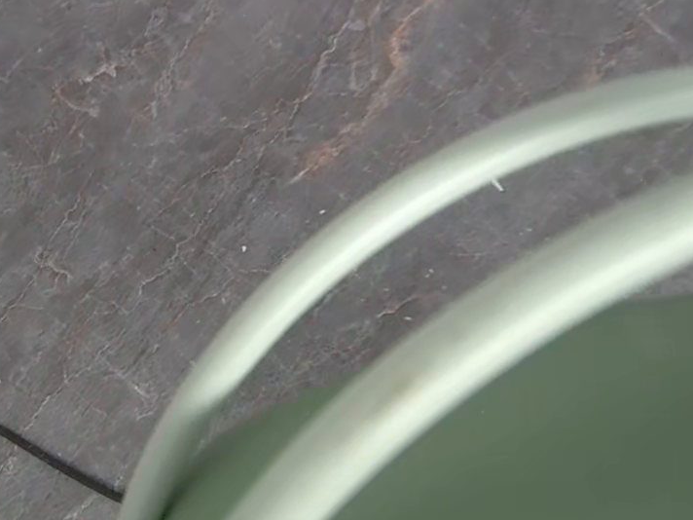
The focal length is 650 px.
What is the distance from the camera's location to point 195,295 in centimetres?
32.0

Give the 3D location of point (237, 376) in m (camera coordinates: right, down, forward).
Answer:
(-0.015, 0.014, 0.086)

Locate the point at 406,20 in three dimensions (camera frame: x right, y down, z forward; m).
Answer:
(0.029, -0.129, 0.410)

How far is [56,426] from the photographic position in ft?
0.916

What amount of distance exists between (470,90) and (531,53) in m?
0.046

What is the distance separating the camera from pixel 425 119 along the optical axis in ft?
1.294

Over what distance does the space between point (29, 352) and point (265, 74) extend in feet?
0.632

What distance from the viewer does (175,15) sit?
0.361 m

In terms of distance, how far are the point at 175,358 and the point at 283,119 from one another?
138 millimetres

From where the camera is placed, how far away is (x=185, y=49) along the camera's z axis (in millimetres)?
357

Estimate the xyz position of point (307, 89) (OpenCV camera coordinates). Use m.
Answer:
(-0.025, -0.089, 0.375)

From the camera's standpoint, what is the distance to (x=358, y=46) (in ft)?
1.293

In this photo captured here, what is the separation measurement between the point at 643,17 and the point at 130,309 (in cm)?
35.0

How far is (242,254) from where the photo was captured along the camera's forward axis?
33.5 cm

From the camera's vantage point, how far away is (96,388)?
0.291 m

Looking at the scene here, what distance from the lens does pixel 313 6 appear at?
1.288ft

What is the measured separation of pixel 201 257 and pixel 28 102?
0.401 feet
